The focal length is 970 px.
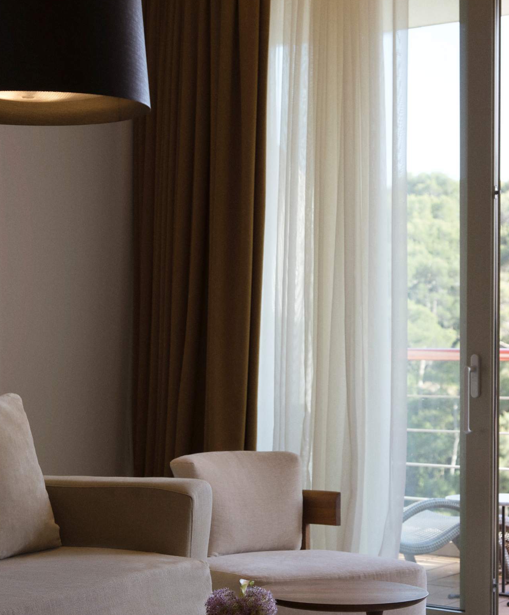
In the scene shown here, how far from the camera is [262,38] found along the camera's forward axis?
4.47 meters

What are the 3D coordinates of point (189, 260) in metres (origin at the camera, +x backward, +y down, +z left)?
(-4.61, -0.22, 0.31)

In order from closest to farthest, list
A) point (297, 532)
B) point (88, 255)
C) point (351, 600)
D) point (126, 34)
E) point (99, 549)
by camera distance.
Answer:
1. point (126, 34)
2. point (351, 600)
3. point (99, 549)
4. point (297, 532)
5. point (88, 255)

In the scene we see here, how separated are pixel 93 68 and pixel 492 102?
2.44 metres

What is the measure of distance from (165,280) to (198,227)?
0.31 m

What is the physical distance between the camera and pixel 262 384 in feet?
14.7

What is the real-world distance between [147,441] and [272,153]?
1.49 meters

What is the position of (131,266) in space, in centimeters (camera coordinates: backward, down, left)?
(-493, -21, 63)

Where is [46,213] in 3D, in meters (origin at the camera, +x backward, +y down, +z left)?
(-4.44, -0.43, 0.96)

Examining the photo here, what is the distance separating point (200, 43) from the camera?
461 centimetres

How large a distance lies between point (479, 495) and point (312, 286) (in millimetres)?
1136

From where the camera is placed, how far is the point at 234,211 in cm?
450

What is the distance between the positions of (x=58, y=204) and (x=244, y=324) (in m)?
1.04

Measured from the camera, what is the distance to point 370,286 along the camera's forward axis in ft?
13.5

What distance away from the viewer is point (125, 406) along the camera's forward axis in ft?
16.0

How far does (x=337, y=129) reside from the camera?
14.0 feet

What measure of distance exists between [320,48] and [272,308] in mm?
1173

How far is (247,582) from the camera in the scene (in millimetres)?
2306

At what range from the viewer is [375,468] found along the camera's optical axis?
4.09 metres

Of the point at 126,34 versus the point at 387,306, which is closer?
the point at 126,34

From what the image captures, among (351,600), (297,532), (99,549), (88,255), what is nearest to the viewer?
(351,600)

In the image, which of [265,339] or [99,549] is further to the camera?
[265,339]

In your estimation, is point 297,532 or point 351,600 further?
point 297,532
